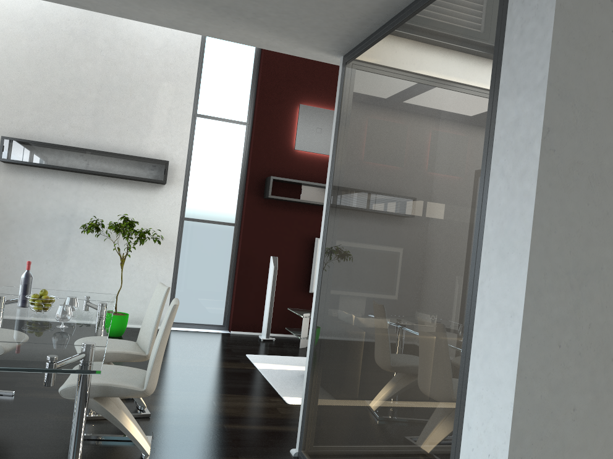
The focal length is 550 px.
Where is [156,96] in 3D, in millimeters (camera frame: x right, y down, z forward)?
(-2055, -1819, 7469)

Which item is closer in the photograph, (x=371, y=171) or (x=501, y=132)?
(x=501, y=132)

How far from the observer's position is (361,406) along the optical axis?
282cm

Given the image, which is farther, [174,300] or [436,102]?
[174,300]

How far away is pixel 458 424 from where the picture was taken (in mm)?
2022

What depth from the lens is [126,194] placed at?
737cm

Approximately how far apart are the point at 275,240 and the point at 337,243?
4.65 metres

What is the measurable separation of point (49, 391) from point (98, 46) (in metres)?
4.74

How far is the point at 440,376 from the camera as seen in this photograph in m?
2.17

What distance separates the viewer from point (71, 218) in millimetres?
7165

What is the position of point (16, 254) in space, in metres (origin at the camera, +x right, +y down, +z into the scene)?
(-3.70, 0.32, 6.97)

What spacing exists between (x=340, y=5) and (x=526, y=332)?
199 cm

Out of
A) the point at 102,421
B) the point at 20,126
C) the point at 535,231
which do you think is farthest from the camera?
the point at 20,126

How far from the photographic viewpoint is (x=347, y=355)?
3.06 m

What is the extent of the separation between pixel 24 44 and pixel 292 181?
12.7 ft

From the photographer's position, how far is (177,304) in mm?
3295

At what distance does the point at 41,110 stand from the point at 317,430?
578cm

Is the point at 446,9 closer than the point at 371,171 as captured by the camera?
Yes

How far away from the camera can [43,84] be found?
7043 mm

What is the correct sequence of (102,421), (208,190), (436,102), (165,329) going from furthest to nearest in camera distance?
(208,190) → (102,421) → (165,329) → (436,102)

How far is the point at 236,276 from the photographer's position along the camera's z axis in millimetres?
7869

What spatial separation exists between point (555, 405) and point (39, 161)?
6.61 metres

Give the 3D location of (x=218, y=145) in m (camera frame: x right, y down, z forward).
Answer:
(-1.28, -1.22, 7.95)
